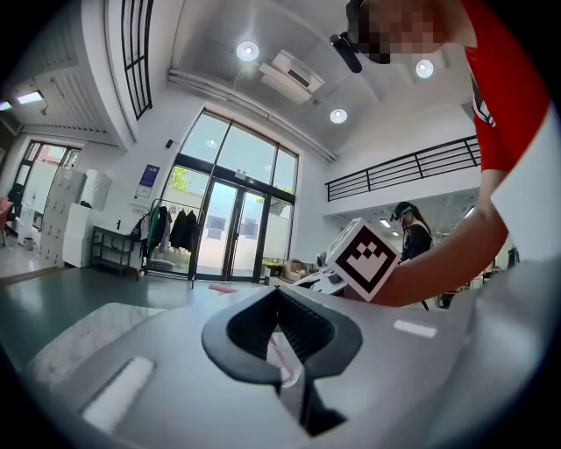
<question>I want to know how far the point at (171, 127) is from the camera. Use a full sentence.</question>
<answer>In camera coordinates, the point at (171, 127) has a depth of 81.0 in.</answer>
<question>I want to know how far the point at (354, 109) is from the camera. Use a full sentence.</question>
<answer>In camera coordinates, the point at (354, 109) has a depth of 132.2 in.</answer>
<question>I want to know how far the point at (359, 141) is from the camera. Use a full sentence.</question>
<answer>In camera coordinates, the point at (359, 141) has a depth of 147.2 in.</answer>
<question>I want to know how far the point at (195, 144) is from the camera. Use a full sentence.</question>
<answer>In camera coordinates, the point at (195, 144) has a depth of 104.1 in.</answer>
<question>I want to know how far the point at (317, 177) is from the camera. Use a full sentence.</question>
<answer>In camera coordinates, the point at (317, 177) has a depth of 179.2 in.</answer>
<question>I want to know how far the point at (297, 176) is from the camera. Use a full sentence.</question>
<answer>In camera coordinates, the point at (297, 176) has a depth of 169.5 in.</answer>
